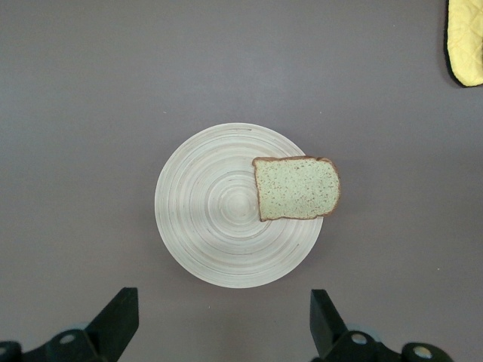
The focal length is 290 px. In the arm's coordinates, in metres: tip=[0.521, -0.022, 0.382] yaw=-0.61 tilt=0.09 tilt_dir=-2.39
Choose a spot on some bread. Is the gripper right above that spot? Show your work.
Bread: pixel (296, 189)
Going straight down, the gripper lands at: (242, 181)
Offset right in the image ≈ 0.093 m
Offset up in the image ≈ -0.009 m
Image right, in the arm's axes = (cos(yaw), sin(yaw)) = (cos(-0.61), sin(-0.61)) = (0.820, -0.573)
Image up, in the arm's axes = (-sin(yaw), cos(yaw)) = (0.573, 0.820)
Move = offset right × image right + offset up × image up = 0.093 × (0.820, -0.573) + (-0.009) × (0.573, 0.820) = (0.071, -0.061) m
Target = tip + move = (0.521, -0.022) + (0.071, -0.061) = (0.592, -0.083) m
Length of the move = √(0.071² + (-0.061)²) = 0.094 m
Lined up (within 0.02 m)? 0.094 ≥ 0.02, so no
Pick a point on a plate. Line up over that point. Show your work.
Plate: pixel (212, 212)
Going straight down, the gripper lands at: (242, 181)
Offset right in the image ≈ -0.056 m
Offset up in the image ≈ -0.056 m
Image right, in the arm's axes = (cos(yaw), sin(yaw)) = (cos(-0.61), sin(-0.61)) = (0.820, -0.573)
Image up, in the arm's axes = (-sin(yaw), cos(yaw)) = (0.573, 0.820)
Move = offset right × image right + offset up × image up = -0.056 × (0.820, -0.573) + (-0.056) × (0.573, 0.820) = (-0.078, -0.014) m
Target = tip + move = (0.521, -0.022) + (-0.078, -0.014) = (0.443, -0.036) m
Length of the move = √((-0.078)² + (-0.014)²) = 0.079 m
Lined up before moving (within 0.02 m)? 0.079 ≥ 0.02, so no
